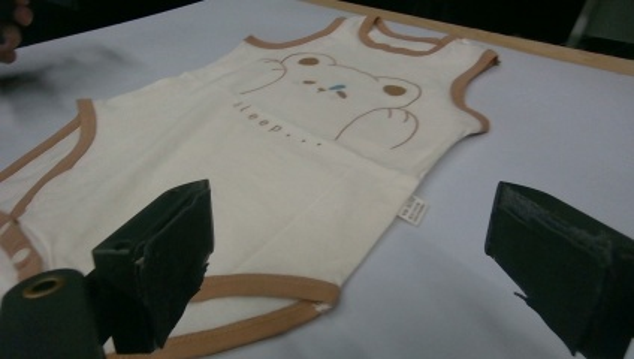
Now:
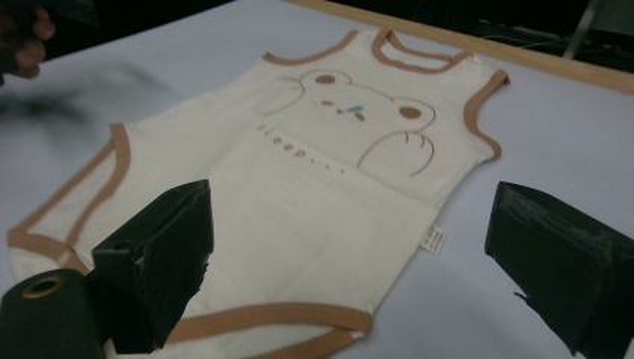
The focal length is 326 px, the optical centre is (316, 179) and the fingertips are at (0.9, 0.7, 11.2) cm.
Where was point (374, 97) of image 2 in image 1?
[358, 77]
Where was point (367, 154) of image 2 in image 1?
[346, 129]
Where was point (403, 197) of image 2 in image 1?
[382, 168]
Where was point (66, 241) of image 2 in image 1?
[11, 213]
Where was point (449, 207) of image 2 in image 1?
[431, 177]
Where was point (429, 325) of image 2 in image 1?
[404, 298]
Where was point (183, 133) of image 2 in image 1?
[154, 109]
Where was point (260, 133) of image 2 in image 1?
[236, 110]
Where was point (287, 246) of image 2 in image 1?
[253, 216]
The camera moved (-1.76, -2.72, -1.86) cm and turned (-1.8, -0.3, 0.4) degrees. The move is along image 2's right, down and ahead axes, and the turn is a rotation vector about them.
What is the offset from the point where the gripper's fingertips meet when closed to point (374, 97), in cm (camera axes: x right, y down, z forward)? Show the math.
In image 1: (358, 77)
Lens distortion: small
Corrected for the turn = (358, 77) rotated by (1.8, 0.3, -0.4) degrees = (359, 65)
Parallax in y = 65 - 97 = -32 px
Pixels from centre = 65 - 179 = -114 px
Depth = (focal length · move down - pixels from centre · move ahead) / parallax = (326 · (-2.72) - (-114) · (-1.86)) / (-32) = (-886.72 - 212.04) / (-32) = -1098.76 / (-32) = 34.3 cm
Right of the camera = (x - centre x) · depth / focal length = (374 - 316) · 34.3 / 326 = 6.1 cm
Down from the camera = (y - centre y) · depth / focal length = (97 - 179) · 34.3 / 326 = -8.6 cm
Offset = (right, down, depth) - fingertips = (6.1, -8.6, 34.3) - (0.9, 0.7, 11.2) = (5.2, -9.3, 23.1) cm
Is that point where the fingertips would close? no
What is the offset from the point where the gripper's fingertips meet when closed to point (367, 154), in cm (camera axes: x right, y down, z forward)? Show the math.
In image 1: (346, 129)
Lens distortion: small
Corrected for the turn = (346, 129) rotated by (1.8, 0.3, -0.4) degrees = (347, 118)
Parallax in y = 118 - 154 = -36 px
Pixels from centre = 118 - 179 = -61 px
Depth = (focal length · move down - pixels from centre · move ahead) / parallax = (326 · (-2.72) - (-61) · (-1.86)) / (-36) = (-886.72 - 113.46) / (-36) = -1000.18 / (-36) = 27.8 cm
Right of the camera = (x - centre x) · depth / focal length = (367 - 316) · 27.8 / 326 = 4.3 cm
Down from the camera = (y - centre y) · depth / focal length = (154 - 179) · 27.8 / 326 = -2.1 cm
Offset = (right, down, depth) - fingertips = (4.3, -2.1, 27.8) - (0.9, 0.7, 11.2) = (3.4, -2.8, 16.6) cm
Is that point where the fingertips would close? no
